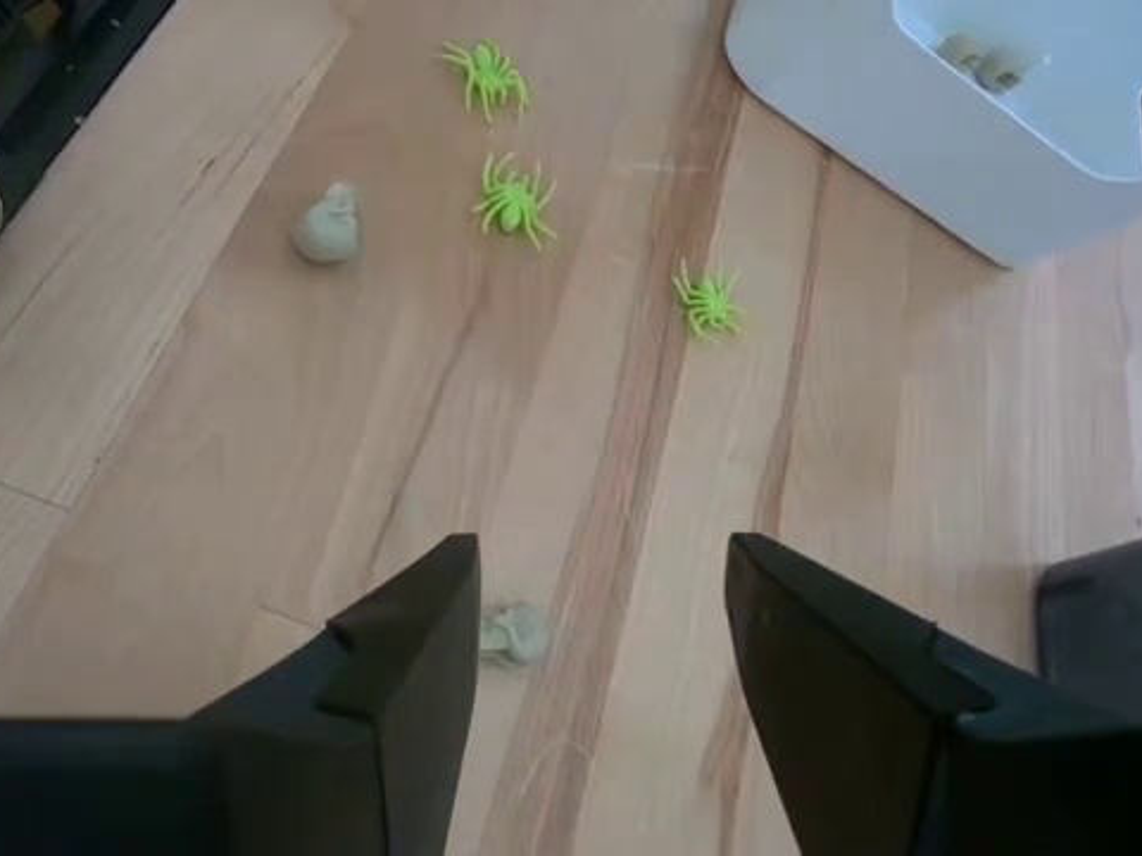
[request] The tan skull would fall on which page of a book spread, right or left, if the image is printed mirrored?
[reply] right
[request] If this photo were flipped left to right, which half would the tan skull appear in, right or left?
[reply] right
